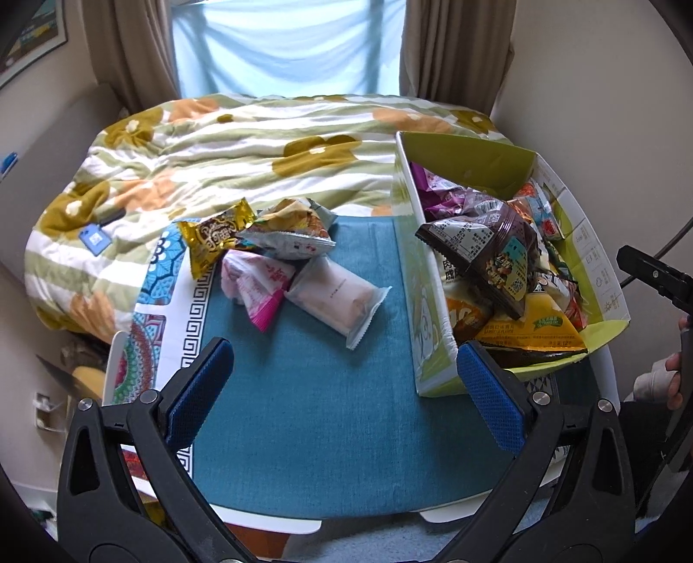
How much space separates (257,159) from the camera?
0.815 m

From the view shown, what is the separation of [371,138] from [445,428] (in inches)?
34.51

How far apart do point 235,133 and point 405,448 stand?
1.032 m

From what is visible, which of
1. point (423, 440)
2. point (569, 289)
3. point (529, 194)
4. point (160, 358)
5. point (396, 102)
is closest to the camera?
point (569, 289)

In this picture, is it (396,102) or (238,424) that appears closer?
(238,424)

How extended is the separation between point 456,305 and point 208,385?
21.1 centimetres

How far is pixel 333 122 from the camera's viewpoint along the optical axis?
887 mm

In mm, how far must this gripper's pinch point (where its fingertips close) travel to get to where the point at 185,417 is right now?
86

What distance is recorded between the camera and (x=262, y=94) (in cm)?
120.2

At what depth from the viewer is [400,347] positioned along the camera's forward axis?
0.300 meters

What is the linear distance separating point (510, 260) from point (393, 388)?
18.3 cm

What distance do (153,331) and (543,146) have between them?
4.628ft

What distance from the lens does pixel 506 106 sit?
1.065m

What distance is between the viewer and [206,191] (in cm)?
72.0

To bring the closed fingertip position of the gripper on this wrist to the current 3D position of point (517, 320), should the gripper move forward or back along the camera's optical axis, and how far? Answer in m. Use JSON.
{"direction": "forward", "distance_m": 0.062}

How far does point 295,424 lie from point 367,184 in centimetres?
61.0

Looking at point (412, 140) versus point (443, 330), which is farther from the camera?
point (412, 140)

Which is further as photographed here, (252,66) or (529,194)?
(252,66)

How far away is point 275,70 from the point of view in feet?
3.652

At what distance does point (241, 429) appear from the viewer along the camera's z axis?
0.239 metres

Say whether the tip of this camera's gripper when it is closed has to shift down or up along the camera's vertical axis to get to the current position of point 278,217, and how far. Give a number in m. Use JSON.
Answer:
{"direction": "up", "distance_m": 0.093}

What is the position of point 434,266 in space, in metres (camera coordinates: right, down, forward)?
(0.069, -0.001, 0.207)

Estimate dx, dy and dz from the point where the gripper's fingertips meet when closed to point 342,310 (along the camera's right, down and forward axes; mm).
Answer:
(-6, 13, 163)

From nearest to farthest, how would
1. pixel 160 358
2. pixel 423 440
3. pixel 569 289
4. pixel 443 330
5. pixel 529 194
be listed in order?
pixel 443 330 → pixel 569 289 → pixel 423 440 → pixel 160 358 → pixel 529 194

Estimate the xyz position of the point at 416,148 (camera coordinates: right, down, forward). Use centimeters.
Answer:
(9.5, -16.3, 33.3)

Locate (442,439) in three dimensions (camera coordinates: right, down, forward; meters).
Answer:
(0.101, 0.185, 0.228)

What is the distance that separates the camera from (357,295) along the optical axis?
0.989ft
